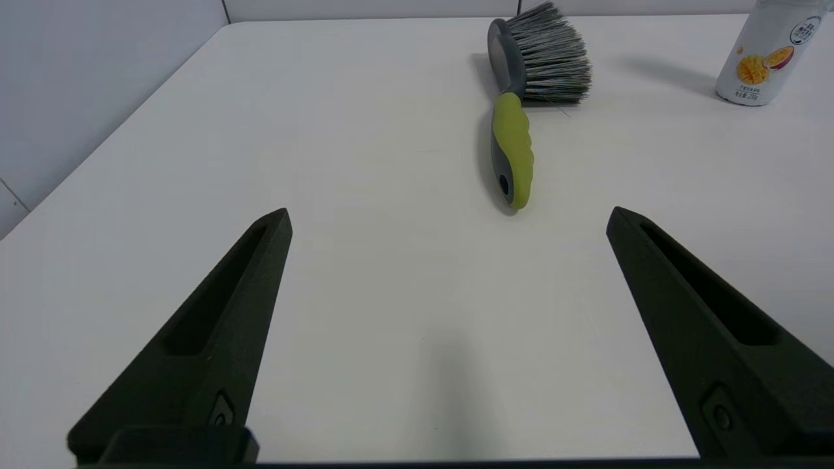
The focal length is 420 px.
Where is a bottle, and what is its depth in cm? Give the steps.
Position in the image: (780, 28)
Opposite edges: (743, 28), (797, 60)
Apparent size = √((797 - 743)² + (60 - 28)²) = 63 px
True size ≈ 5.2 cm
Depth = focal length · true size / apparent size = 420 · 5.2 / 63 = 34.7 cm
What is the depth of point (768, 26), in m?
0.345
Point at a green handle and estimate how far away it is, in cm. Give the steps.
Position in the image: (511, 124)
Opposite edges: (492, 151), (531, 151)
Apparent size = 531 - 492 = 39 px
True size ≈ 2.7 cm
Depth = focal length · true size / apparent size = 420 · 2.7 / 39 = 29.1 cm
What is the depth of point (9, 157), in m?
0.291
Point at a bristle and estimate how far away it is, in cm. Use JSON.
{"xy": [548, 40], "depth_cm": 38.5}
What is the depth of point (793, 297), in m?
0.225
